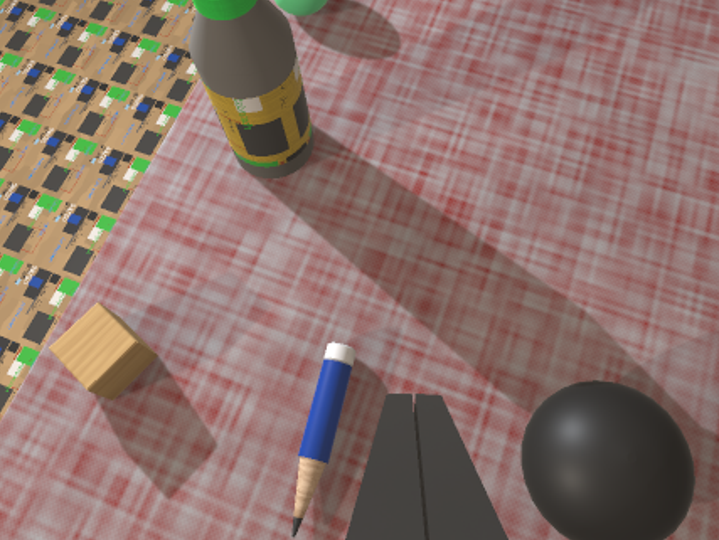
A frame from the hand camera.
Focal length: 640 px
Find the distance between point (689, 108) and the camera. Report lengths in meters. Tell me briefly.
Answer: Roughly 0.395 m.
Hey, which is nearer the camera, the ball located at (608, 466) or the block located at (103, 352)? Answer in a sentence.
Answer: I'd say the ball.
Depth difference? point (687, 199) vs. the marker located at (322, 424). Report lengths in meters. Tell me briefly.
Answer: Looks like 0.049 m.
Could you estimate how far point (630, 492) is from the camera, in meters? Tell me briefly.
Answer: About 0.258 m from the camera.
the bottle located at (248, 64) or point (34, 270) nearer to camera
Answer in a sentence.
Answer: The bottle located at (248, 64) is in front.
